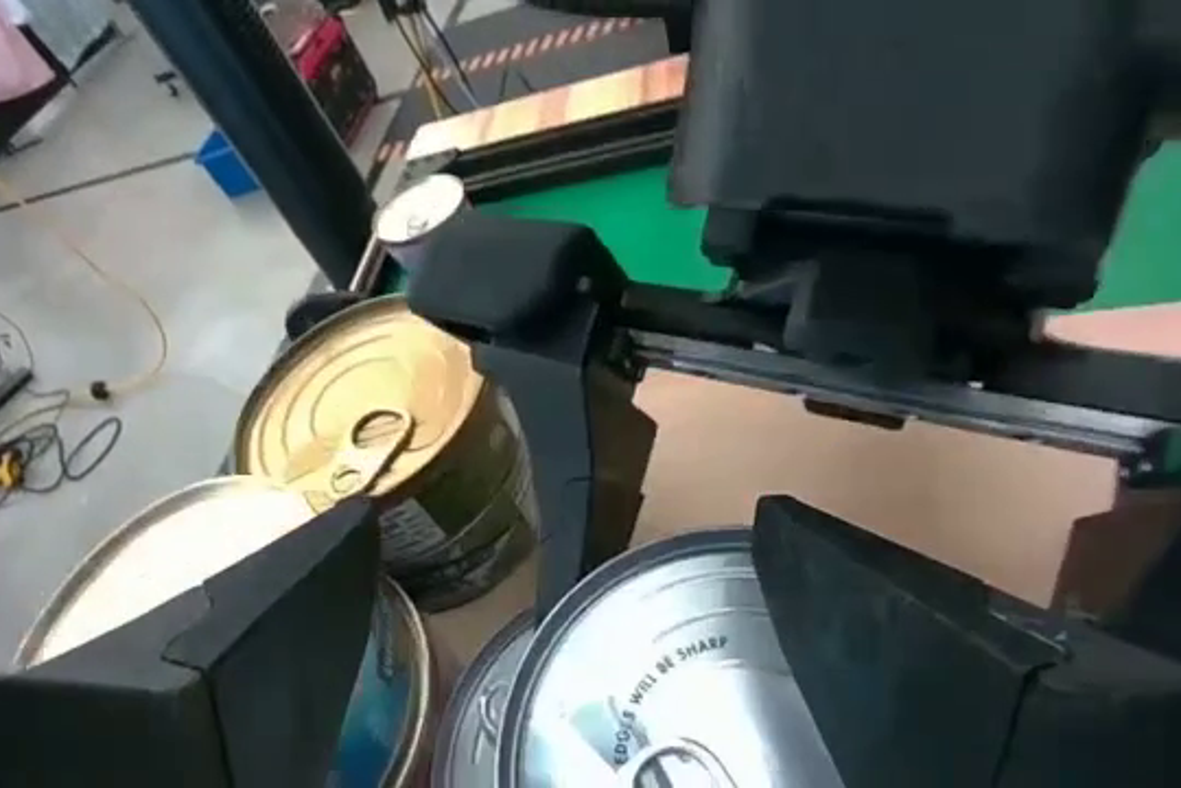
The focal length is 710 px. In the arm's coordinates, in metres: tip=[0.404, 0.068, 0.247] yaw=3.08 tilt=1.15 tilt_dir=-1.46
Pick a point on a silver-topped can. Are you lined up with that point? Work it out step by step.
Silver-topped can: pixel (657, 701)
Spot straight below the gripper: (620, 615)
Gap right in the image ≈ 0.005 m
Gap up in the image ≈ -0.017 m
Image right, in the arm's axes = (cos(yaw), sin(yaw)) = (cos(3.08), sin(3.08)) = (-0.998, 0.062)
Image up, in the arm's axes = (-sin(yaw), cos(yaw)) = (-0.062, -0.998)
Move = gap right × image right + gap up × image up = 0.005 × (-0.998, 0.062) + (-0.017) × (-0.062, -0.998) = (-0.004, 0.017) m
New position = tip + move = (0.404, 0.068) + (-0.004, 0.017) = (0.400, 0.085) m
Distance to move = √((-0.004)² + 0.017²) = 0.017 m
Lined up (within 0.02 m)? 0.017 < 0.02, so yes
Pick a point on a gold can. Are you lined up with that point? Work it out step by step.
Gold can: pixel (375, 416)
Spot straight below the gripper: (620, 615)
Gap right in the image ≈ -0.060 m
Gap up in the image ≈ 0.069 m
Image right, in the arm's axes = (cos(yaw), sin(yaw)) = (cos(3.08), sin(3.08)) = (-0.998, 0.062)
Image up, in the arm's axes = (-sin(yaw), cos(yaw)) = (-0.062, -0.998)
Move = gap right × image right + gap up × image up = -0.060 × (-0.998, 0.062) + 0.069 × (-0.062, -0.998) = (0.056, -0.073) m
New position = tip + move = (0.404, 0.068) + (0.056, -0.073) = (0.460, -0.005) m
Distance to move = √(0.056² + (-0.073)²) = 0.092 m
Lined up (within 0.02 m)? 0.092 ≥ 0.02, so no
